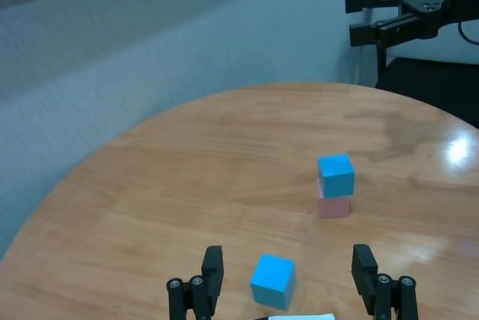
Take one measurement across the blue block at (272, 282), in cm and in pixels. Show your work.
Real size: about 4.0 cm
Edges: (267, 305), (279, 257)
Size in pixels = sqrt((279 - 267)^2 + (305 - 257)^2) = 49 px
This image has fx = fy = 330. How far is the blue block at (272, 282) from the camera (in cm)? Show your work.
Distance from the camera = focal length * real size / size in pixels = 330 * 4.0 / 49 = 26.9 cm
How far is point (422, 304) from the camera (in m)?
0.267
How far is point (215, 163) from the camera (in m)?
0.445
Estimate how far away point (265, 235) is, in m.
0.341
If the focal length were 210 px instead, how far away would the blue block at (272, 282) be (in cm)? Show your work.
Distance from the camera = focal length * real size / size in pixels = 210 * 4.0 / 49 = 17.1 cm
